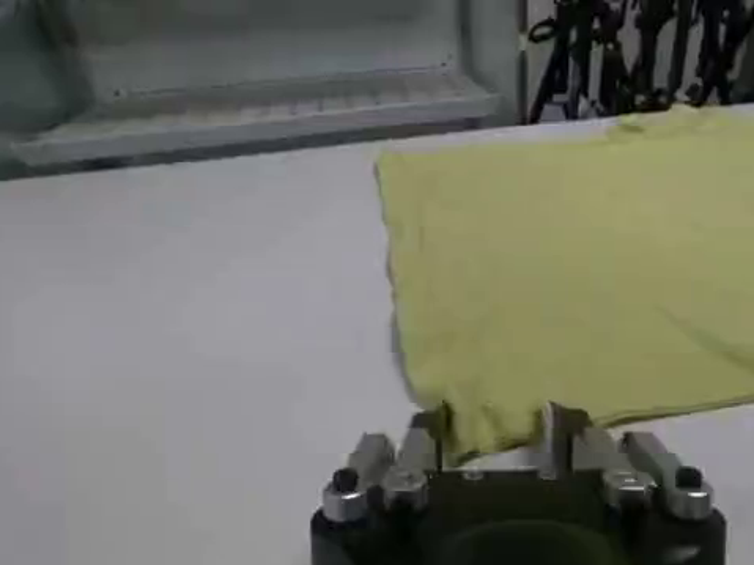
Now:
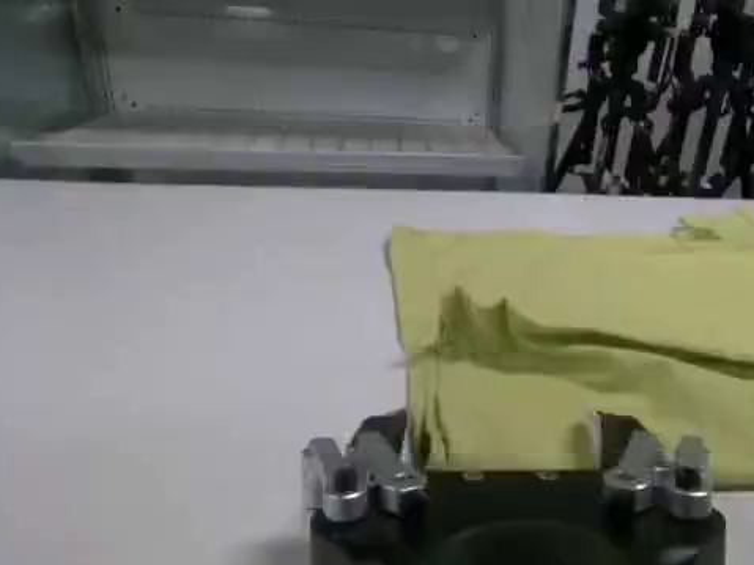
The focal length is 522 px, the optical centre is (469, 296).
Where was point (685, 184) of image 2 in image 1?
[662, 100]
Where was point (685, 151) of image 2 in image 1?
[658, 67]
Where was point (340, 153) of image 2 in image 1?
[323, 114]
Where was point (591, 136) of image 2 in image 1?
[564, 64]
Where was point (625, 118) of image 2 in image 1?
[594, 42]
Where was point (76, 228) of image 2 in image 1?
[103, 209]
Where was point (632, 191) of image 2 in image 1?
[607, 113]
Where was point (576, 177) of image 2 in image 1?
[555, 107]
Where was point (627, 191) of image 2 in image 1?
[602, 114]
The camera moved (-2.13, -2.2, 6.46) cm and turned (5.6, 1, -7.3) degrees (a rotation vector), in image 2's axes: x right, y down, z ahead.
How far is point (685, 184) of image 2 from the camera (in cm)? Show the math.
Same point in image 1: (662, 100)
Lens distortion: small
Corrected for the turn = (662, 100) rotated by (-5.6, -1, 7.3) degrees = (666, 182)
Disparity in x = 666 − 685 = -19 px
Pixels from centre = 666 − 469 = 197 px
Depth = (focal length × move right − pixels from centre × move ahead) / disparity = (522 × (-2.13) − 197 × 6.46) / (-19) = (-1111.86 − 1272.62) / (-19) = -2384.48 / (-19) = 125.5 cm
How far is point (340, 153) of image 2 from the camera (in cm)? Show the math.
Same point in image 1: (323, 114)
Lens distortion: small
Corrected for the turn = (323, 114) rotated by (-5.6, -1, 7.3) degrees = (338, 152)
Disparity in x = 338 − 340 = -2 px, too small to triangulate
Depth ≈ 96.1 cm
